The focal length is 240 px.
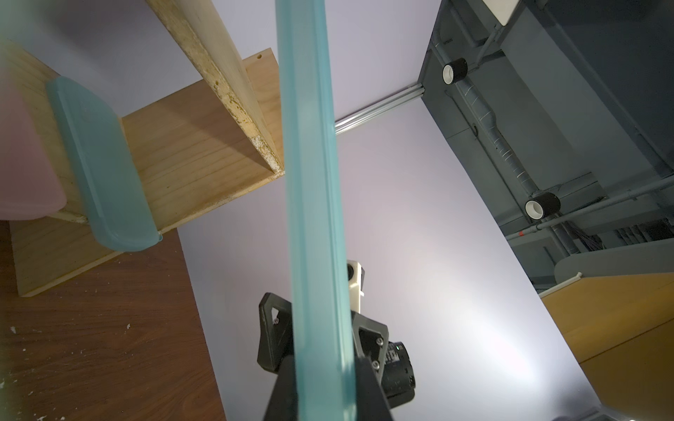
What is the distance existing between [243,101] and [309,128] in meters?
0.195

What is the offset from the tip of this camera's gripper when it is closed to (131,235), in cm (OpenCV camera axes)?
(-25.4, -4.3, 19.6)

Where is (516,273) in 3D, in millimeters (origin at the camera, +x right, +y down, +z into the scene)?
(526, 122, 695)

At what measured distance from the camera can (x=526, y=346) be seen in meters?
0.656

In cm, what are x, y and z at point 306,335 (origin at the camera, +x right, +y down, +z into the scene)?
(-1.0, 3.1, 7.5)

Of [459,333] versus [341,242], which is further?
[459,333]

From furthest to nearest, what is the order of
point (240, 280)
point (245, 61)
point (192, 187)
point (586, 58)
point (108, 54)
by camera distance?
point (586, 58), point (240, 280), point (108, 54), point (245, 61), point (192, 187)

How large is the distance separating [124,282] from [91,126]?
35.2cm

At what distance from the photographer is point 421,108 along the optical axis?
0.821m

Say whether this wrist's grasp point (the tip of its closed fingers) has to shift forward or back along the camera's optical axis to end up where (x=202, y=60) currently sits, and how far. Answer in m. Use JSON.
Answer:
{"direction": "forward", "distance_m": 0.082}

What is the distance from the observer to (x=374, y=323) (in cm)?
21.4

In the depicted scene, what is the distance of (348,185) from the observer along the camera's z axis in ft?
2.576

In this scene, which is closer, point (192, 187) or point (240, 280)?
point (192, 187)

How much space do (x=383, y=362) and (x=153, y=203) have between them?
37.6 centimetres

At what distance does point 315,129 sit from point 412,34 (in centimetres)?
76.9

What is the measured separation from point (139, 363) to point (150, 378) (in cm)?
3.7

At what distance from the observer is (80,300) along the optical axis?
1.390 feet

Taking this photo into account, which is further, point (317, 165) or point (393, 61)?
point (393, 61)

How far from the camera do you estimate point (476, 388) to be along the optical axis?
2.123 feet

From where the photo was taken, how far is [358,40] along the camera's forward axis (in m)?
0.599

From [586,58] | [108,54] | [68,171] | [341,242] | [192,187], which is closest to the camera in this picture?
[341,242]

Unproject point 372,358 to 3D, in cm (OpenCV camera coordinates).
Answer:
(3.3, 11.5, 22.6)

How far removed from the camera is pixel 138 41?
1.389ft

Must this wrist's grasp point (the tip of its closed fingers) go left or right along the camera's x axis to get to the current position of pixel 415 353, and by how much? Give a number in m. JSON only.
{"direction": "right", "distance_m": 0.221}

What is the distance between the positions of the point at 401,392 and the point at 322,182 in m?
0.320

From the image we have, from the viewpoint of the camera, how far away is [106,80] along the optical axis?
17.82 inches

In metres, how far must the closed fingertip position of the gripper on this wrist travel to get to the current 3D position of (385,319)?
0.652
